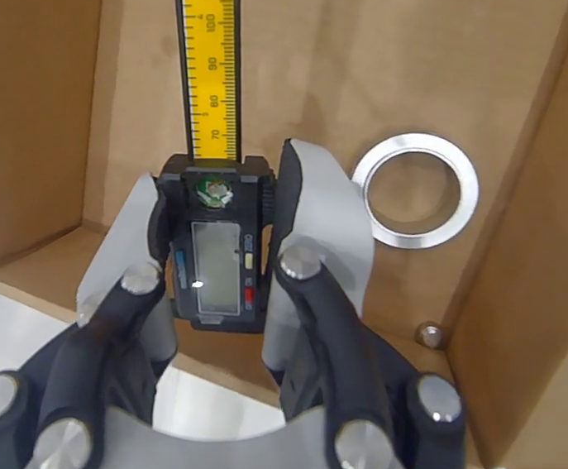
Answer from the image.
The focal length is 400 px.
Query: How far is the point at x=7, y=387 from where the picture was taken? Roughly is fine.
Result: Approx. 7 centimetres.
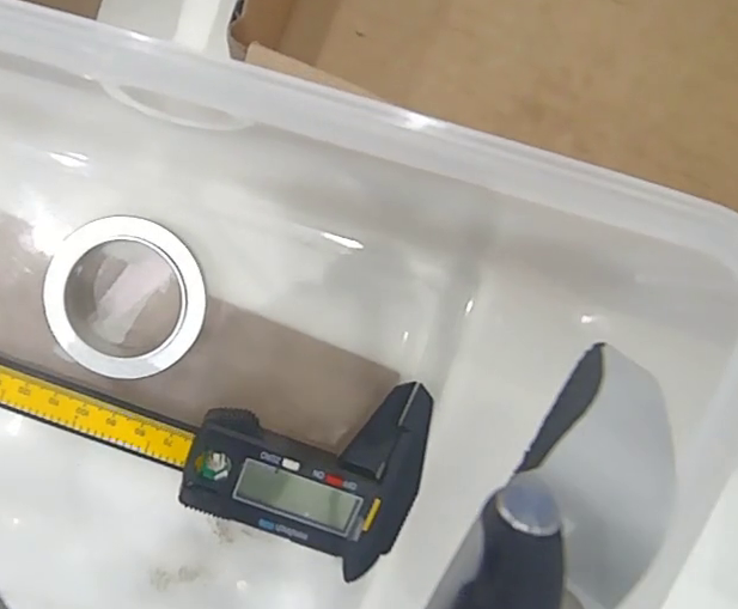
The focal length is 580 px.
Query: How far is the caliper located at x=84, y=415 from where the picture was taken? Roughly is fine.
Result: Approx. 17 centimetres.
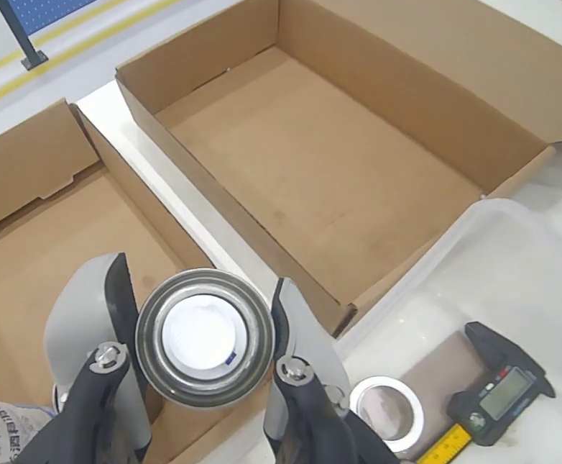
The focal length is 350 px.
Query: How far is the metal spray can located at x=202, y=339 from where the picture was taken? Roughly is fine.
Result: Approx. 11 centimetres.
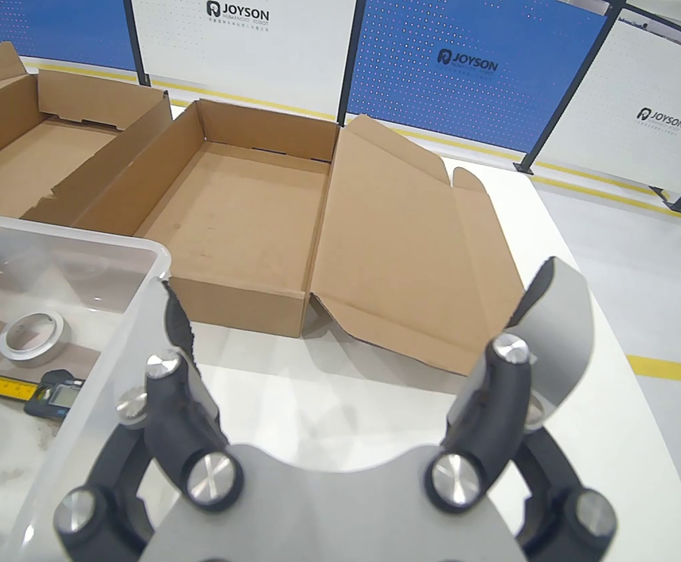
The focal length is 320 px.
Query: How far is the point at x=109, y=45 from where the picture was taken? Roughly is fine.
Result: Approx. 204 centimetres.
